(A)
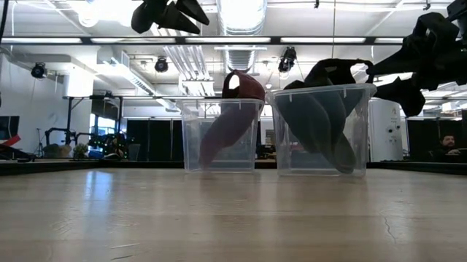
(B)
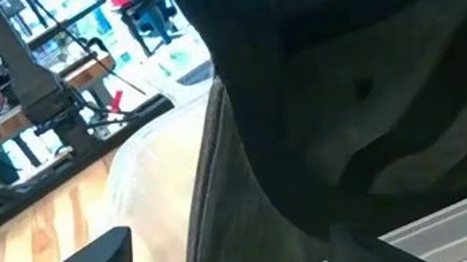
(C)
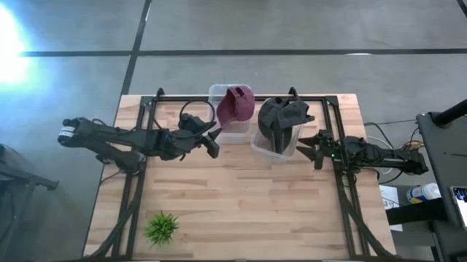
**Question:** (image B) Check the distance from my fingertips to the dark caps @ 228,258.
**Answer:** 80 mm

